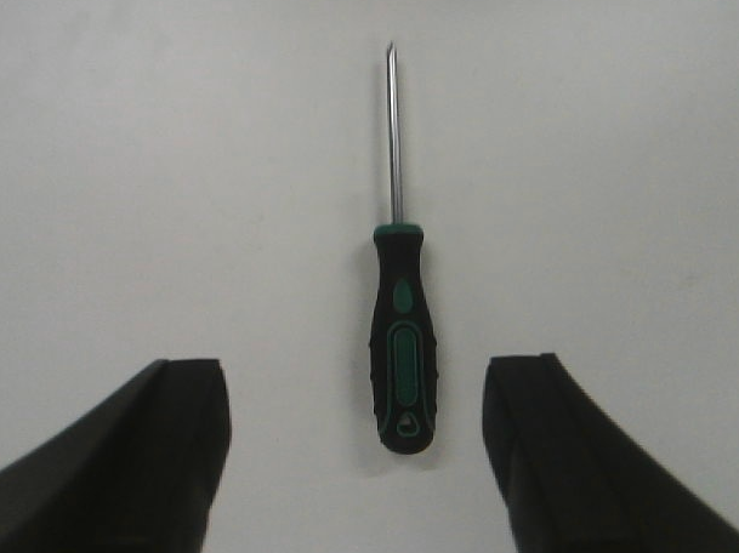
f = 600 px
Can you tell how far the spot at pixel x=734, y=182 is from the camera? Answer: Close to 32.5 cm.
distance camera the spot at pixel x=638, y=371 Answer: Its depth is about 31.5 cm.
what depth is the spot at pixel x=170, y=218 at Answer: I'd say 31.5 cm.
At what distance from the camera does the spot at pixel x=348, y=380 appear? Answer: 31.0 cm.
Report the depth value at the spot at pixel x=78, y=415. Answer: Roughly 30.5 cm from the viewpoint.
How far does the spot at pixel x=638, y=371 sit from the spot at pixel x=734, y=182? Answer: 11.5 cm or so.
distance the spot at pixel x=274, y=262 and the spot at pixel x=78, y=415 Answer: It's about 12.4 cm.
